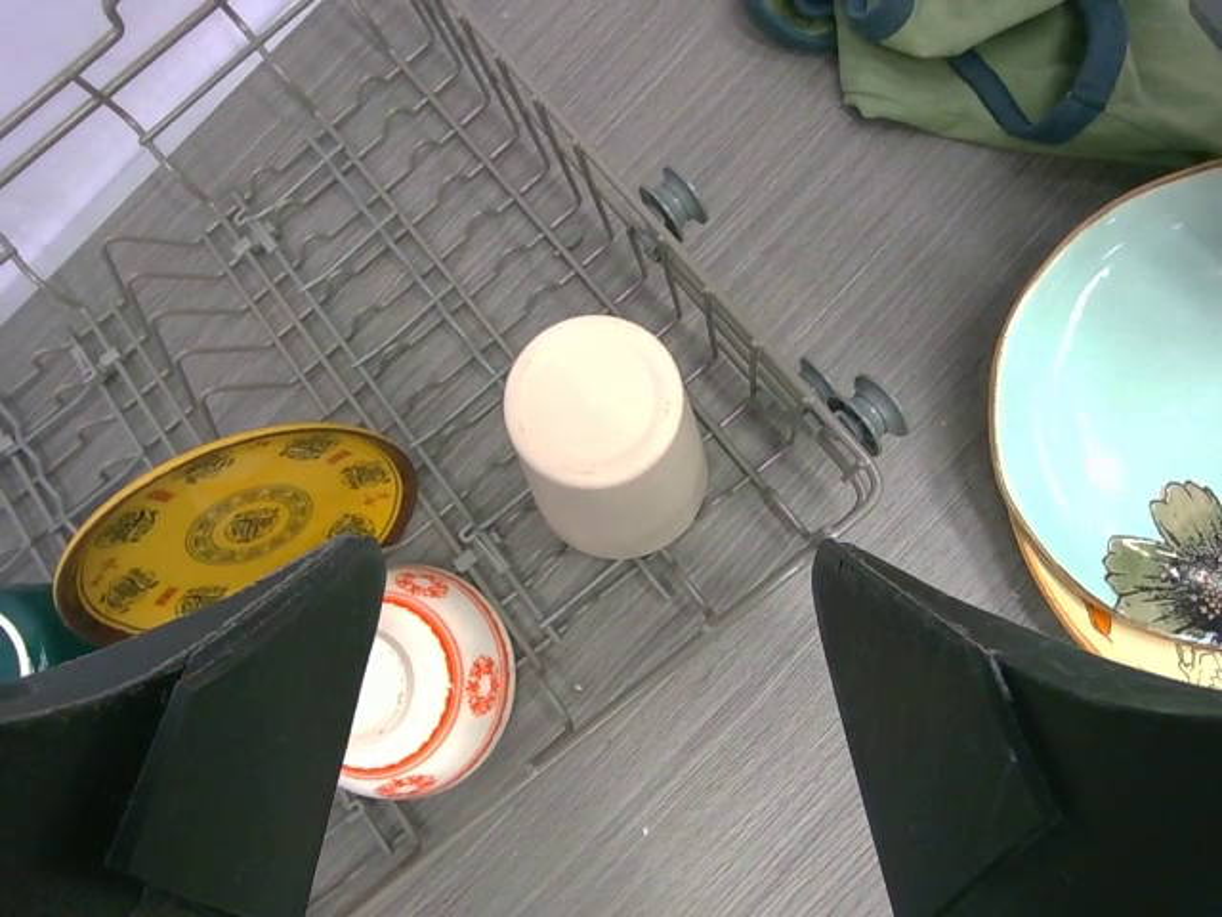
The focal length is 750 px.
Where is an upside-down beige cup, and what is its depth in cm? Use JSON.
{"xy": [604, 432], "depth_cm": 24.5}
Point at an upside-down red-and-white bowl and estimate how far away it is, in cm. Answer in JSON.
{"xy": [421, 677], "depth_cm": 32.6}
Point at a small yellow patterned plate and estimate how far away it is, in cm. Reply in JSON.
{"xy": [239, 516], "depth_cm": 32.8}
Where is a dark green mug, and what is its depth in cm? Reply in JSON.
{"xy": [23, 621], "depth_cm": 32.1}
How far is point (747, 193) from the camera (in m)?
0.40
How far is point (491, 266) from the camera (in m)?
0.41
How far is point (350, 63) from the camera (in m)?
0.45
